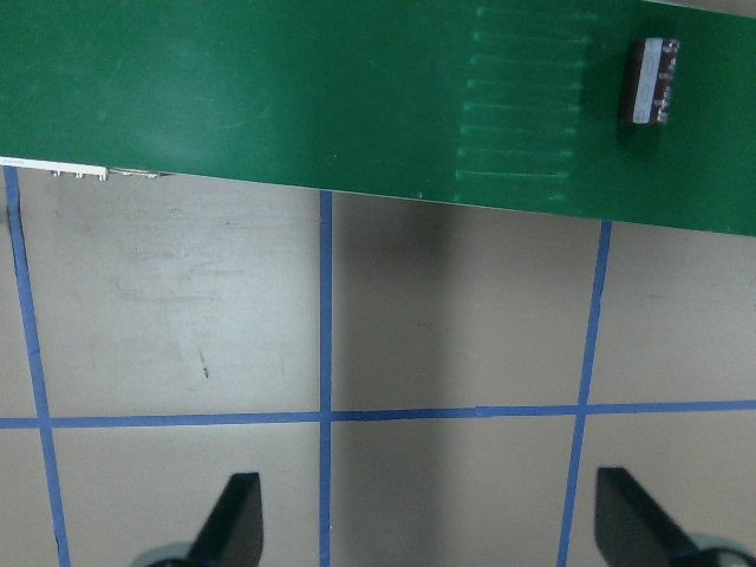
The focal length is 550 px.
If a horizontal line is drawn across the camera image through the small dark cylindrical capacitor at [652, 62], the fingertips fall below it.
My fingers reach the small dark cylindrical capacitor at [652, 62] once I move 16.9 centimeters to the right, 18.4 centimeters up and 22.2 centimeters forward.
